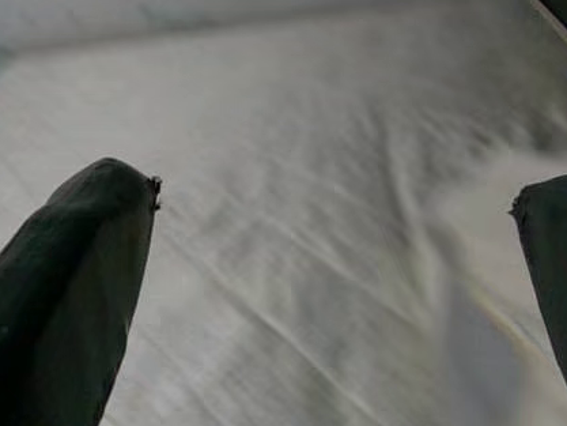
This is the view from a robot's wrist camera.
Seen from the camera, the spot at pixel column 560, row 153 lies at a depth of 26 inches.
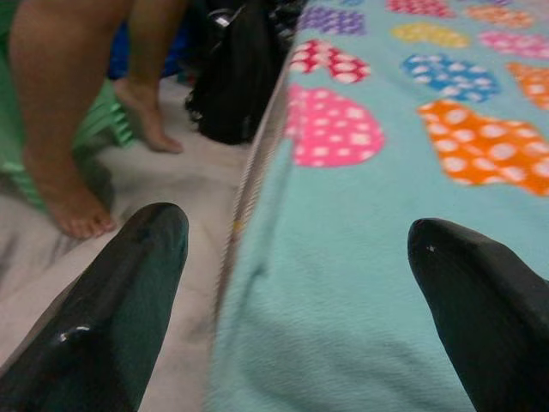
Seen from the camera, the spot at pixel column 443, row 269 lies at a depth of 3 inches.
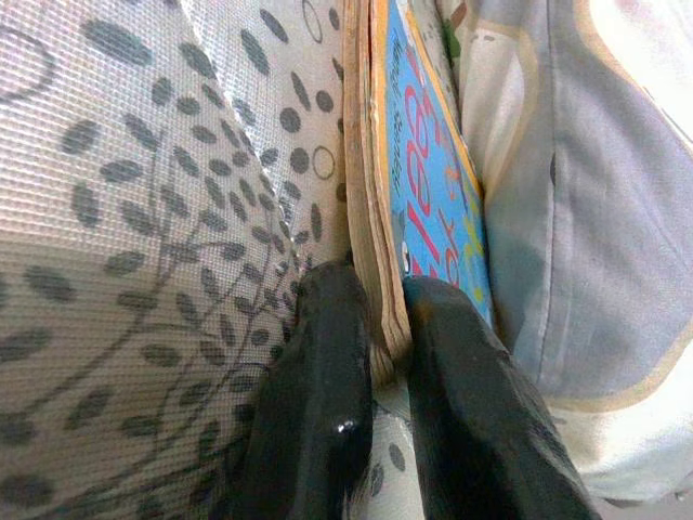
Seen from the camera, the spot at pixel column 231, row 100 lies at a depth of 3 inches.
